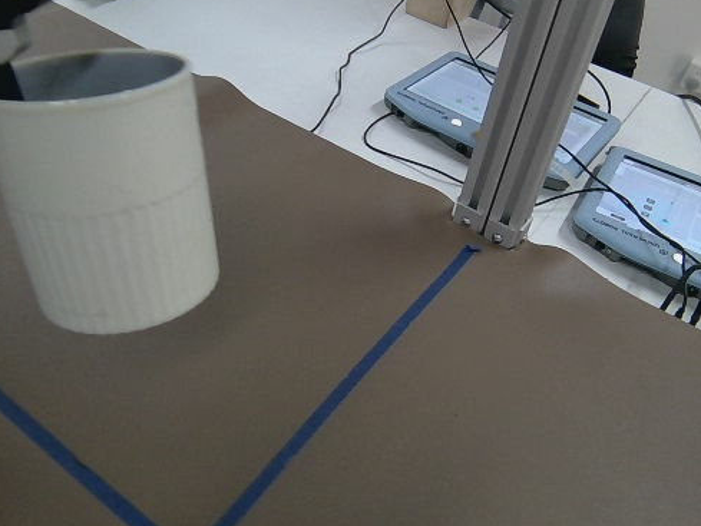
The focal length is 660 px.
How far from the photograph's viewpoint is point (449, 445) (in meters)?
0.451

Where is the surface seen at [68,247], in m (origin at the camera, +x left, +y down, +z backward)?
(0.128, -0.007, -0.303)

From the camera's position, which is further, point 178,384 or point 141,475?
point 178,384

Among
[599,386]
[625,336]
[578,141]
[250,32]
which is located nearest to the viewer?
[599,386]

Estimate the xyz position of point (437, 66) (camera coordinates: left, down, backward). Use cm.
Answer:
(-13.8, -31.0, -103.3)

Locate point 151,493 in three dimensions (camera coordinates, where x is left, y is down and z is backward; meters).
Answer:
(0.119, 0.137, -0.402)

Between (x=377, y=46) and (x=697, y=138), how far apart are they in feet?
1.769

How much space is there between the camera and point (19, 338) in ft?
1.548

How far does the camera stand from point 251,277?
0.544m

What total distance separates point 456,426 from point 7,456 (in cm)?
28.6

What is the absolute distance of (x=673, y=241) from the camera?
2.533 ft

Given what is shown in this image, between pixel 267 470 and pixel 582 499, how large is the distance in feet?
0.672

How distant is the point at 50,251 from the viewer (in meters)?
0.307

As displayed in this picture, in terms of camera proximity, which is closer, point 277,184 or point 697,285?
point 277,184

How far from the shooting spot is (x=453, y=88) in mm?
990

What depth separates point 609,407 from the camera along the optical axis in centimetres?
49.1

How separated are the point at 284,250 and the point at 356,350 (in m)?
0.121

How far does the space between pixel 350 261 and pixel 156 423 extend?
21.2 cm

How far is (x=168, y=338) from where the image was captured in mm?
487

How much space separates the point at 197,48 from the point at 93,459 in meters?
0.793

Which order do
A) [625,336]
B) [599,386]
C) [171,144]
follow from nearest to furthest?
[171,144], [599,386], [625,336]

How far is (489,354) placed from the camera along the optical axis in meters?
0.514

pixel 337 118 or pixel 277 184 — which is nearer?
pixel 277 184
